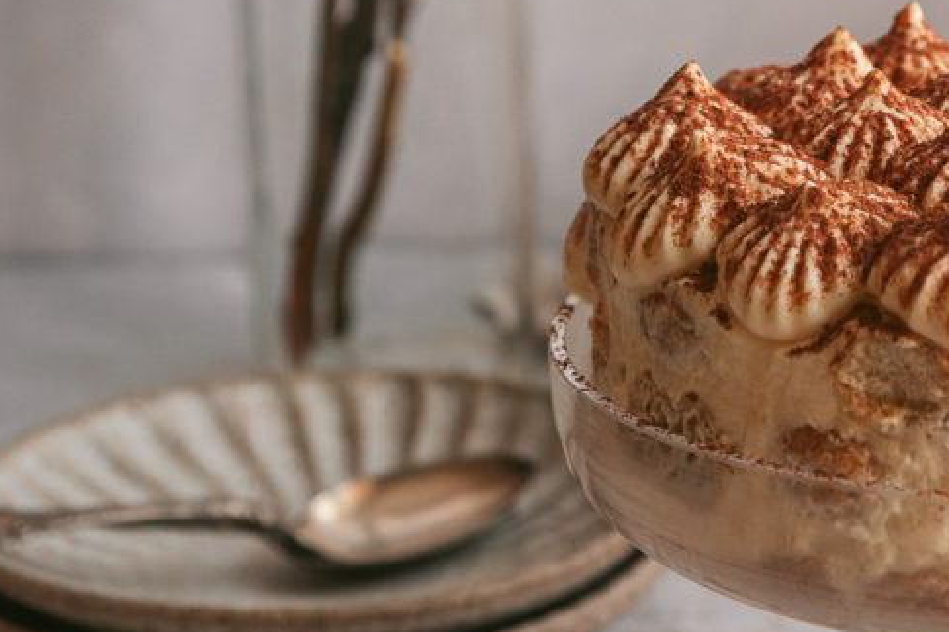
camera depth of the stack of ceramic plate: 892 mm
